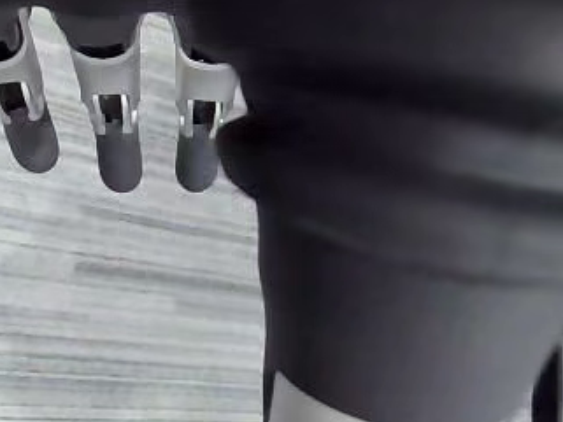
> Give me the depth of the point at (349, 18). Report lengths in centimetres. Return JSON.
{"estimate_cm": 5.0}
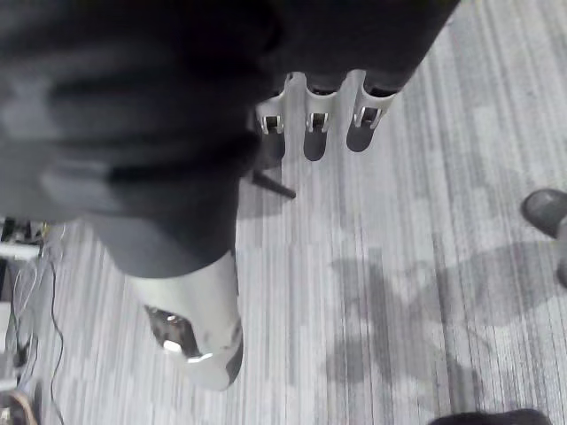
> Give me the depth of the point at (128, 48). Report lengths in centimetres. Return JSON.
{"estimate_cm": 3.6}
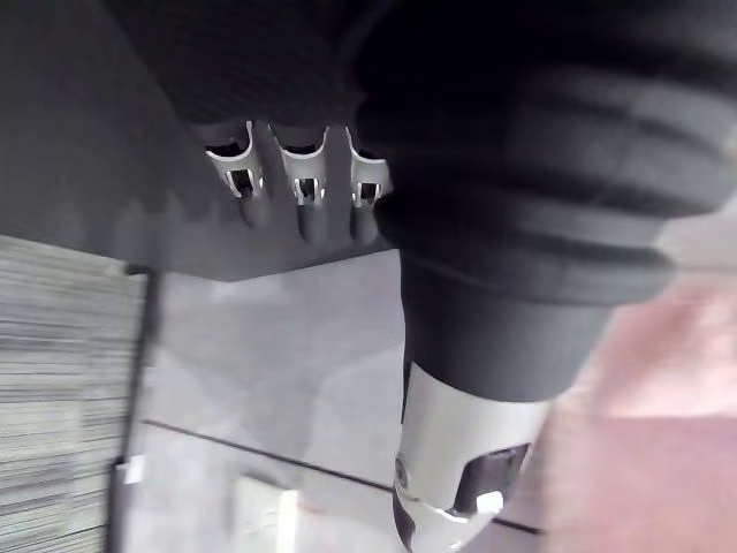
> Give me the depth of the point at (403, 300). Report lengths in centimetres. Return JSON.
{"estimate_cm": 7.4}
